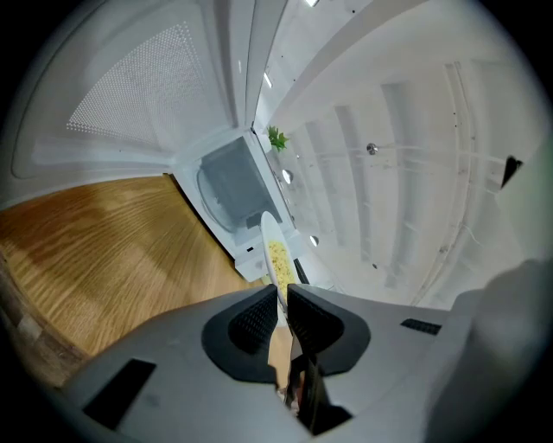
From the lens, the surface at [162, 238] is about 18.3 cm away.
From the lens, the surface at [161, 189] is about 23.1 cm away.
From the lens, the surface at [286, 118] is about 259.8 cm away.
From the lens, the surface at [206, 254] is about 30.9 cm away.
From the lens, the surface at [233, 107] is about 15.5 cm away.
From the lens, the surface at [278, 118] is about 266.0 cm away.
